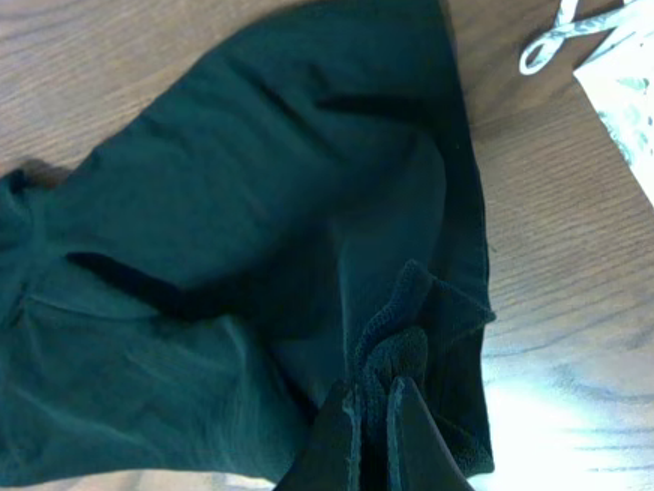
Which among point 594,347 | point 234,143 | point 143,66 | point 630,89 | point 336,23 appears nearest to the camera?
point 630,89

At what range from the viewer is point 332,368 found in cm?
36.6

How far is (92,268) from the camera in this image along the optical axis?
445mm

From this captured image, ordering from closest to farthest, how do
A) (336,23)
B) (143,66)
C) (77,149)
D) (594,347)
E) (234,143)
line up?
(594,347) → (336,23) → (234,143) → (143,66) → (77,149)

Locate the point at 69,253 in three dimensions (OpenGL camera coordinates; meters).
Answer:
(-0.225, -0.006, -0.451)

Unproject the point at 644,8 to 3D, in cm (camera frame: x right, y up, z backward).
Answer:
(19.5, 14.6, -27.7)

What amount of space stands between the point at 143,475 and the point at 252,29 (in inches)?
16.04

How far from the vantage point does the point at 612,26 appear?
289 mm

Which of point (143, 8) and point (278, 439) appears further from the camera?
point (143, 8)

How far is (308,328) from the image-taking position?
14.77 inches

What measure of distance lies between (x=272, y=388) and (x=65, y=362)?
0.659 ft

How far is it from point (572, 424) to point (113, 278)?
1.271ft

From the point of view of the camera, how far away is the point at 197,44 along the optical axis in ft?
1.311

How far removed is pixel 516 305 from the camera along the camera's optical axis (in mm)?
340

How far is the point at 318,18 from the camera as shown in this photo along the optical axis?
0.354 meters

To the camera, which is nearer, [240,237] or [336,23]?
[336,23]

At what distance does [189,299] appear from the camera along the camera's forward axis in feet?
1.375

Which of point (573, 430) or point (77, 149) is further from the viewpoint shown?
point (77, 149)

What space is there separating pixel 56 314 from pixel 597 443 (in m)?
0.458

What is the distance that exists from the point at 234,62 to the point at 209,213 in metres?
0.120

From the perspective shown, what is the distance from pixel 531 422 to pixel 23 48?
0.533 metres

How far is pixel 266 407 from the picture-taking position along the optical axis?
0.374 m

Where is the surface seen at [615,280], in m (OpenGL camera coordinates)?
(0.198, -0.024, -0.315)
